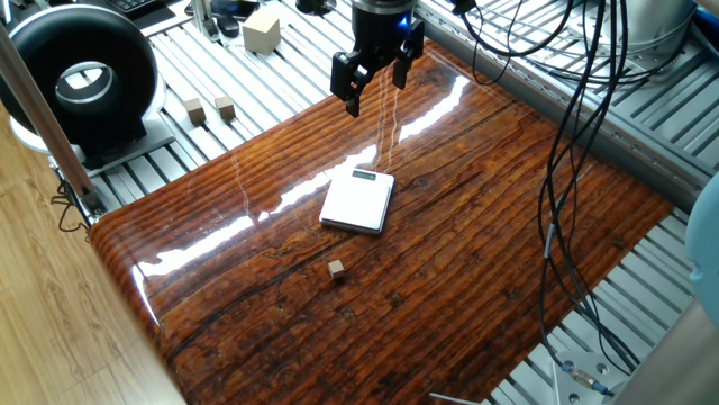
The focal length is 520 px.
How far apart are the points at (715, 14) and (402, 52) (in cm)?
38.4
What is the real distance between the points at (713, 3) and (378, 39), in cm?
35.4
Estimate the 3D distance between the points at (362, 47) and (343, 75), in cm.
4.1
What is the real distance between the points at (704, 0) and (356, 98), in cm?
41.2
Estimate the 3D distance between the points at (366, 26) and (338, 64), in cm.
5.8
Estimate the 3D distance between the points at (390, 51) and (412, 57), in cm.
6.3
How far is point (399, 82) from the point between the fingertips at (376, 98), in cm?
4.3
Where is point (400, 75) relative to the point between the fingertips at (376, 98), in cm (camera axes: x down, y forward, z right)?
-3.2, 0.1, 3.4
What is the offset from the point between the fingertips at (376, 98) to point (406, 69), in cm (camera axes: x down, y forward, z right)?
-3.8, -1.4, 4.0
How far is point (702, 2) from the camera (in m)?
0.362
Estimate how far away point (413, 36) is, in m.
0.703
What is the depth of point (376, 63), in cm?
66.2
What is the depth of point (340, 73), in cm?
64.8
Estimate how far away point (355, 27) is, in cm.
63.3
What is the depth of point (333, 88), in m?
0.676
